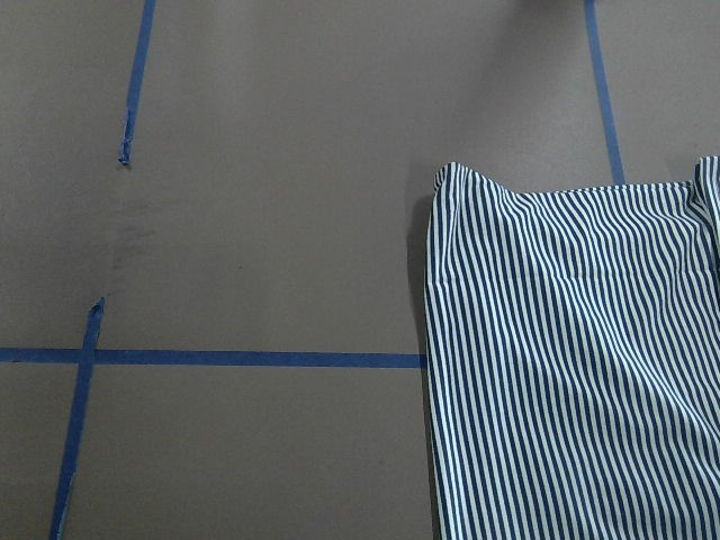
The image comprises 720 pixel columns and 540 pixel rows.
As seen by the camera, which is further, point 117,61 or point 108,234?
point 117,61

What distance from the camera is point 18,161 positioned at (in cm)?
40.5

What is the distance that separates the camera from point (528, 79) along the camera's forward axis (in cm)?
45.5

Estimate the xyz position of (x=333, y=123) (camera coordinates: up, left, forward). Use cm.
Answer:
(12.3, 2.2, 43.1)

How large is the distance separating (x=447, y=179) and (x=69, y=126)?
0.302 metres

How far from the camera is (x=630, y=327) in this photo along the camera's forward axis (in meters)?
0.384

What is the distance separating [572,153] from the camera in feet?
1.424

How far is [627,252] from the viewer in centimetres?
39.9

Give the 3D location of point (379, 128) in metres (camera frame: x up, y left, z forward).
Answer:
(0.119, -0.016, 0.431)

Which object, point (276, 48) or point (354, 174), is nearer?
point (354, 174)

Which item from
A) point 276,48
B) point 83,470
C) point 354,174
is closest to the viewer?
point 83,470

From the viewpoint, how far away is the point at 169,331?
0.369 meters

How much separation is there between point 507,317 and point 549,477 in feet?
0.361

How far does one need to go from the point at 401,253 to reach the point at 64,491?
0.276m

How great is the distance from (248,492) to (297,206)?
206 mm

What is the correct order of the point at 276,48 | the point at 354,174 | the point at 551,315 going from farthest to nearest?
the point at 276,48
the point at 354,174
the point at 551,315

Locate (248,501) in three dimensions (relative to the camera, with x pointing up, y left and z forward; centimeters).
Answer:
(-14.7, 7.2, 33.7)

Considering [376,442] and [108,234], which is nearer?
[376,442]

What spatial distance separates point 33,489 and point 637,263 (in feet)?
1.473

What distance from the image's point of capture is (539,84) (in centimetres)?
45.4

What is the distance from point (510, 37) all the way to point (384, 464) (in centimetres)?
37.8

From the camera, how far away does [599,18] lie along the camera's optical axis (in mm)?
482

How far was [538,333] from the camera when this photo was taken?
37.7 centimetres
